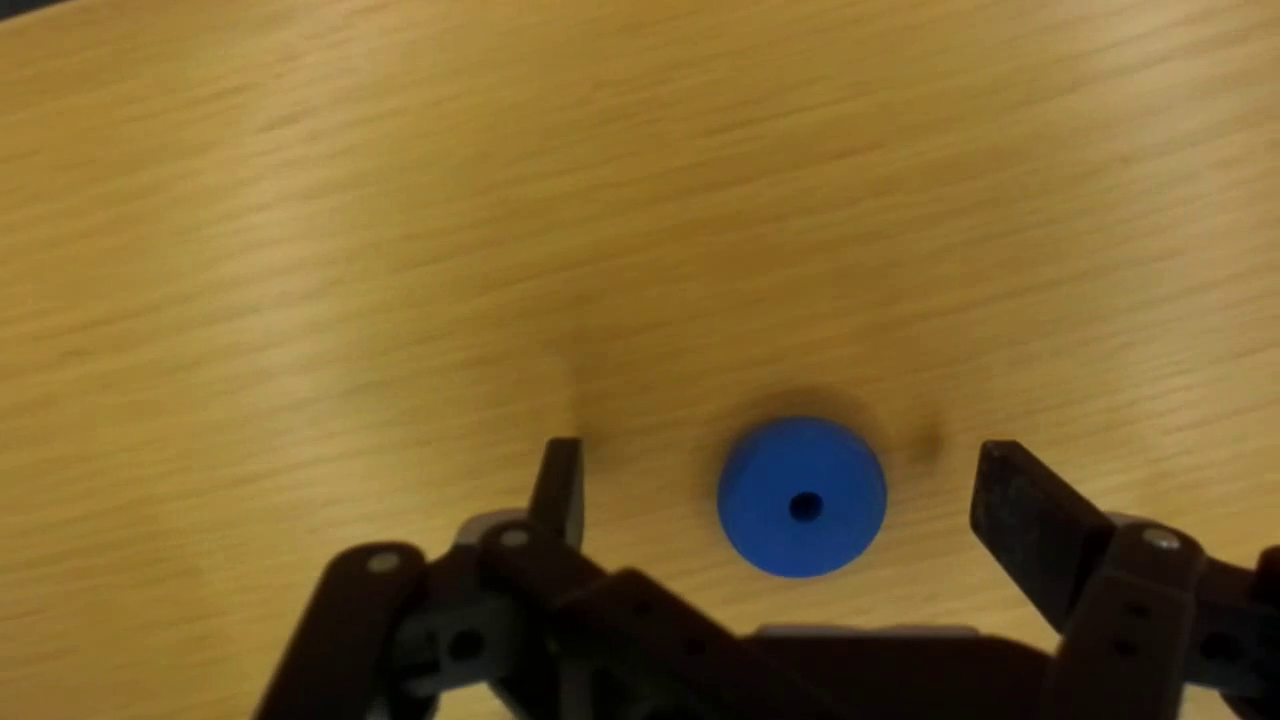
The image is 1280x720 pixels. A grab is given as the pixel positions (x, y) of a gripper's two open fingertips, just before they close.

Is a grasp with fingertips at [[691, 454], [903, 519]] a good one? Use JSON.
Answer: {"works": true}

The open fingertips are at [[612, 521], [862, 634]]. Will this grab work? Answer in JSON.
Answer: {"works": false, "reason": "slips"}

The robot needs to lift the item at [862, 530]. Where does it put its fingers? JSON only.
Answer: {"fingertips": [[680, 542], [920, 437]]}

